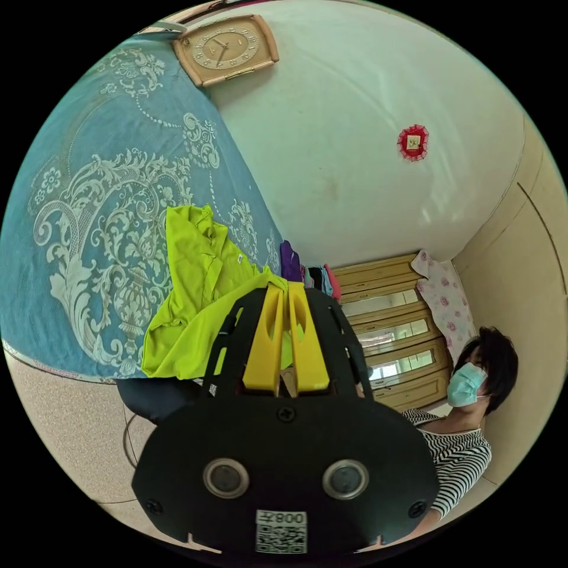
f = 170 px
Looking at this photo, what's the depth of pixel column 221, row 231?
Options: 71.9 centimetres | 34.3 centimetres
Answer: 71.9 centimetres
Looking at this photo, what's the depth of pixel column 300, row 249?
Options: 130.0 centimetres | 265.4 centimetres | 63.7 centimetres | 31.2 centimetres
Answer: 265.4 centimetres
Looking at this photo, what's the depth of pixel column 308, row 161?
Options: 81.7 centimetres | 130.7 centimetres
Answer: 130.7 centimetres
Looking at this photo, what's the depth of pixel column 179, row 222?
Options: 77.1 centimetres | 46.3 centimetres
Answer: 46.3 centimetres
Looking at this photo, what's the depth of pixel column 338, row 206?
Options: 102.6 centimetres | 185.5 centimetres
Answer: 185.5 centimetres
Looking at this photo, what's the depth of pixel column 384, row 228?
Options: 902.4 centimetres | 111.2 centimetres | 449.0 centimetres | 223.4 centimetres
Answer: 223.4 centimetres
